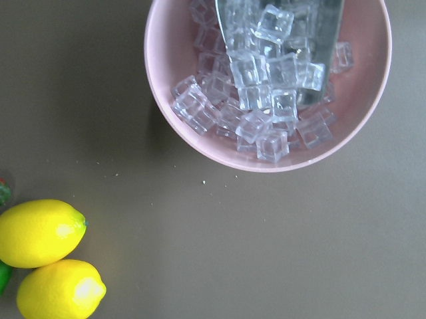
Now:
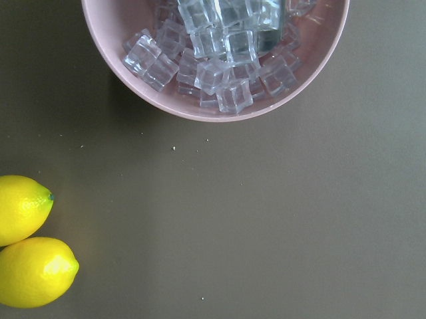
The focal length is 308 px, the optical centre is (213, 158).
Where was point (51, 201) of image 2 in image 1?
[85, 227]
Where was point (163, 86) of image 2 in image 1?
[205, 130]
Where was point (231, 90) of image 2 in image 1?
[272, 142]
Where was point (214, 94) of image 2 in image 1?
[254, 143]
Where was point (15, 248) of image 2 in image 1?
[48, 270]
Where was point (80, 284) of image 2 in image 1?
[103, 305]
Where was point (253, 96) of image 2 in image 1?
[289, 144]
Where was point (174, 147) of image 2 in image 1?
[204, 181]
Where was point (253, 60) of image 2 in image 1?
[293, 116]
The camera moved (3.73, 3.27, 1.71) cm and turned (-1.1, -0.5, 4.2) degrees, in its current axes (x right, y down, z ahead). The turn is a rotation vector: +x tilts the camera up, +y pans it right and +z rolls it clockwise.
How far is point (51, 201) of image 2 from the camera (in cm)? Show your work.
Same point in image 1: (85, 227)
Lens distortion: small
Without the rotation = (85, 227) rotated by (1.1, 0.5, -4.2) degrees = (94, 230)
Shift in x = 94 - 51 = 43 px
Pixels from centre = 94 - 213 = -119 px
Depth = (focal length · move right - pixels from centre · move ahead) / shift = (308 · 3.73 - (-119) · 1.71) / 43 = (1148.84 - (-203.49)) / 43 = 1352.33 / 43 = 31.4 cm
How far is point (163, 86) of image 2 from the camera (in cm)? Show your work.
Same point in image 1: (205, 130)
Lens distortion: small
Without the rotation = (205, 130) rotated by (1.1, 0.5, -4.2) degrees = (205, 125)
Shift in x = 205 - 163 = 42 px
Pixels from centre = 205 - 213 = -8 px
Depth = (focal length · move right - pixels from centre · move ahead) / shift = (308 · 3.73 - (-8) · 1.71) / 42 = (1148.84 - (-13.68)) / 42 = 1162.52 / 42 = 27.7 cm
